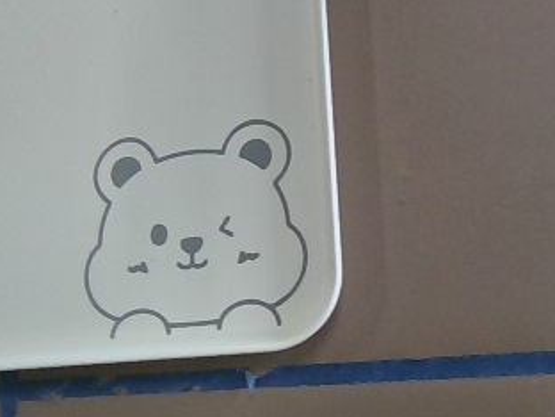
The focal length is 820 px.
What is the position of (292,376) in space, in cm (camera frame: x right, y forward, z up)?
(0.7, 37.2, -7.7)

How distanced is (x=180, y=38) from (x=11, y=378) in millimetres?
188

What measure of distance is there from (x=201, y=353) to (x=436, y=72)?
167 millimetres

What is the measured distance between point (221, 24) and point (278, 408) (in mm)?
189

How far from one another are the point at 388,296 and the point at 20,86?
0.224 meters

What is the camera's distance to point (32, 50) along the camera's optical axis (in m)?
0.446

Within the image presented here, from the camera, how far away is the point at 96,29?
43.6 cm

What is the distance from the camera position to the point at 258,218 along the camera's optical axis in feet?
1.276

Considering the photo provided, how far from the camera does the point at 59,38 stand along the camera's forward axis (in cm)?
44.2

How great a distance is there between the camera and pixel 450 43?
14.88 inches

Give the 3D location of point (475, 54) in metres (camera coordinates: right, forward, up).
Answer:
(0.090, 0.373, 0.070)

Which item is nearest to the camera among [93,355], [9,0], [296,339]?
[296,339]

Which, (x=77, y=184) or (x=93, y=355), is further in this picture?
(x=77, y=184)

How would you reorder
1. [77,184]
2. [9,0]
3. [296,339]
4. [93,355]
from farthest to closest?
[9,0], [77,184], [93,355], [296,339]

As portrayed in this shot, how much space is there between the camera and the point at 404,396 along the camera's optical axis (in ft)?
1.163

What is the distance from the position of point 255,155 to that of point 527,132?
0.415 feet

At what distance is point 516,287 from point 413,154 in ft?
0.250

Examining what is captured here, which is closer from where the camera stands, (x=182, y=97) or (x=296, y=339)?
(x=296, y=339)

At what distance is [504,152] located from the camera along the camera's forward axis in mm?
361

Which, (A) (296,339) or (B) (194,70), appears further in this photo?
(B) (194,70)

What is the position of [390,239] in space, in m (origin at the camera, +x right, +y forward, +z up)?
(0.051, 0.369, -0.014)

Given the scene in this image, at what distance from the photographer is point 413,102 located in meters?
0.378

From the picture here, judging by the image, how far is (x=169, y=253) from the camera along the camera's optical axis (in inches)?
15.73
